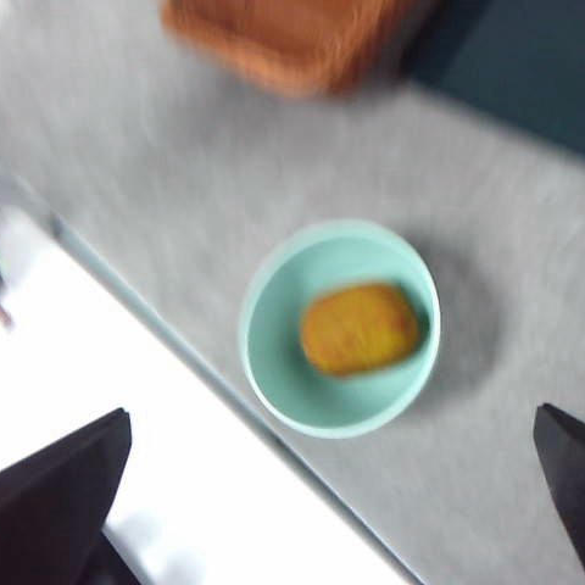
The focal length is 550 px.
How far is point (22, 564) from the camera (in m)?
0.087
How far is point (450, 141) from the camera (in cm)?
36.4
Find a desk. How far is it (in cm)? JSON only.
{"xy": [567, 305], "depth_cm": 30.9}
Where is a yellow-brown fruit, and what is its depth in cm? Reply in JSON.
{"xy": [360, 327], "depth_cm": 30.6}
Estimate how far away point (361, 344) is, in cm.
30.6
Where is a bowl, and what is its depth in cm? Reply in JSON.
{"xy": [280, 378], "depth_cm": 32.8}
